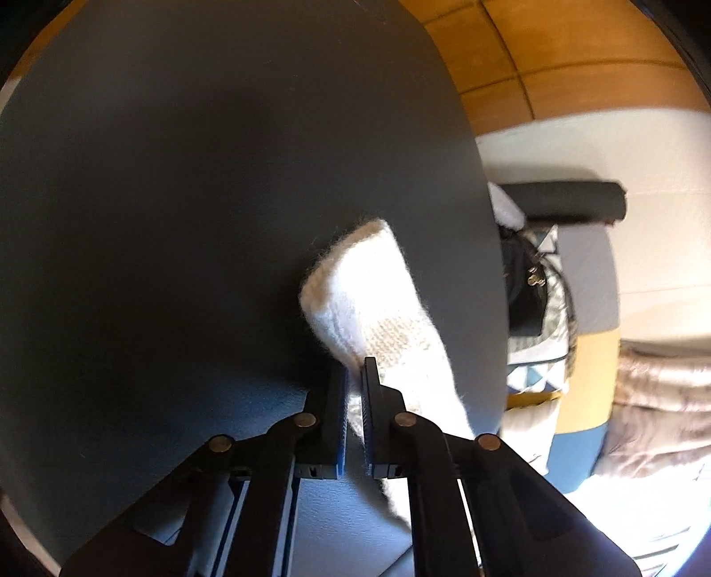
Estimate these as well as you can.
Q1. Estimate, in the real 3D scene, the distance from the spot at (263, 513) to the spot at (419, 489). Reply in plain English.
A1. ~3.5 cm

Q2. Could you estimate how far the spot at (373, 174) is from the camera? Reply in plain English.
A2. Depth: 16.6 cm.

Q3. Calculate the distance from the spot at (373, 174) to the spot at (184, 441). Reply in plain English.
A3. Just about 17.8 cm.

Q4. Give me the range from the camera to the spot at (184, 441). Reply in plain English.
A4. Approximately 7.9 cm.

Q5. Depth of the spot at (408, 142) from the viewer? Reply in plain English.
A5. The camera is 20.4 cm from the spot at (408, 142).

Q6. how far away is the spot at (419, 489) from the camera in this shot
Reply in plain English.
A6. About 4.9 cm.

Q7. What is the depth value of the spot at (572, 365)? Reply in plain English.
A7. That's 65.0 cm.

Q8. Quick one: depth of the spot at (476, 86)? Reply in plain English.
A8. I'd estimate 67.0 cm.

